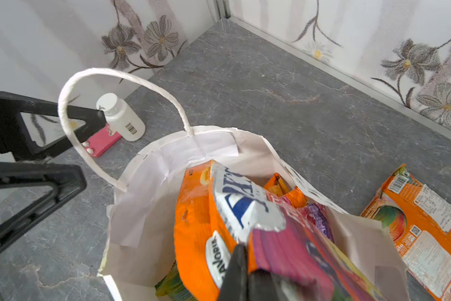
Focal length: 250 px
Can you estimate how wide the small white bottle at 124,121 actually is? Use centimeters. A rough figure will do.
Around 5cm

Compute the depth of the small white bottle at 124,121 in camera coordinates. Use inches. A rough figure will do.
Around 19in

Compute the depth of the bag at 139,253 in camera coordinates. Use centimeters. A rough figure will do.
Around 23cm

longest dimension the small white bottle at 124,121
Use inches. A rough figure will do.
Around 4in

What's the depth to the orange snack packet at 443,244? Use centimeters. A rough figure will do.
Around 36cm

